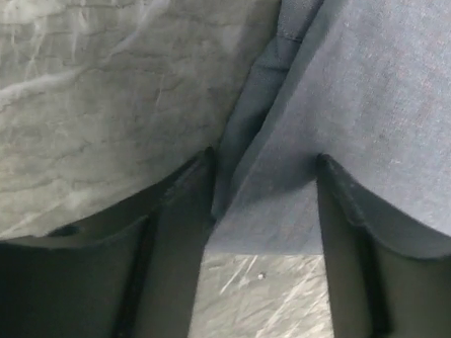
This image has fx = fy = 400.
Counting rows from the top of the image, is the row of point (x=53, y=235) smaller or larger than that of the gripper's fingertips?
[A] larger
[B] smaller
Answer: A
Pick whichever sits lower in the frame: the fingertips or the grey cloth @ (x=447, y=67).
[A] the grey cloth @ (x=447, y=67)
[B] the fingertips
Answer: B
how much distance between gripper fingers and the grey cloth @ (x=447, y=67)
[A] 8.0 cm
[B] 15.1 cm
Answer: A
